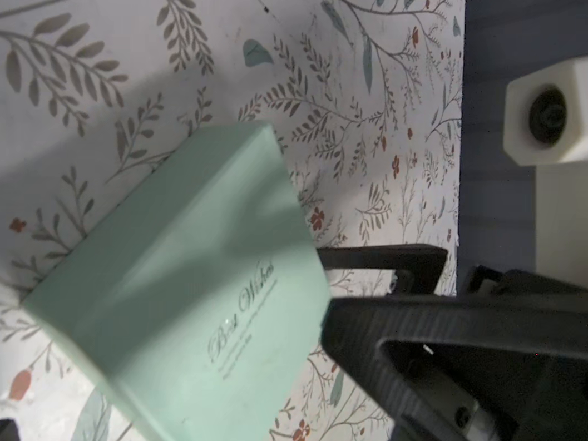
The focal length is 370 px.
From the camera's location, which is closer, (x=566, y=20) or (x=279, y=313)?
(x=279, y=313)

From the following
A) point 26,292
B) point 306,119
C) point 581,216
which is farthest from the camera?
point 306,119

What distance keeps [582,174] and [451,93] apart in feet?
1.09

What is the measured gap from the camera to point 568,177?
0.513ft

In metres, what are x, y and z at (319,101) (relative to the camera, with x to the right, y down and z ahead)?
(0.012, -0.063, 0.225)

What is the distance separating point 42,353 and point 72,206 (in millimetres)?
43

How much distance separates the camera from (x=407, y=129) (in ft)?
1.15

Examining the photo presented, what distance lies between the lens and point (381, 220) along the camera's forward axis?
1.056 feet

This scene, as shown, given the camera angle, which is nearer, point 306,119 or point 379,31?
point 306,119

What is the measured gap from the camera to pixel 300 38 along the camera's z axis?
204mm

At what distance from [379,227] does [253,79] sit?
17.8 centimetres

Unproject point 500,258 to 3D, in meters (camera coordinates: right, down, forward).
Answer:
(0.252, 0.046, 0.558)

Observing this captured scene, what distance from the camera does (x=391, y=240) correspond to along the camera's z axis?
1.123ft

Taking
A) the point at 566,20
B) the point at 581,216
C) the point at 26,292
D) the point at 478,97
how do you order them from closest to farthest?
the point at 26,292
the point at 581,216
the point at 566,20
the point at 478,97

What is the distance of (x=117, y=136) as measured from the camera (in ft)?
0.38

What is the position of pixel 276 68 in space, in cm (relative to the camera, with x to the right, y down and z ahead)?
(-1.0, -7.0, 18.9)

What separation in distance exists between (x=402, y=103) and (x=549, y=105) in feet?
0.63

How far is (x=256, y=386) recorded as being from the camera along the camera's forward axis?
0.404 feet

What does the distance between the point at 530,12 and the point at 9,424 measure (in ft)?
1.89

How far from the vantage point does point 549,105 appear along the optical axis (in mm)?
154

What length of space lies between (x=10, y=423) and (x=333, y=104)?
216 mm

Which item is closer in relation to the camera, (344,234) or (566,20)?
(344,234)

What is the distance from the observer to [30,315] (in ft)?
0.29
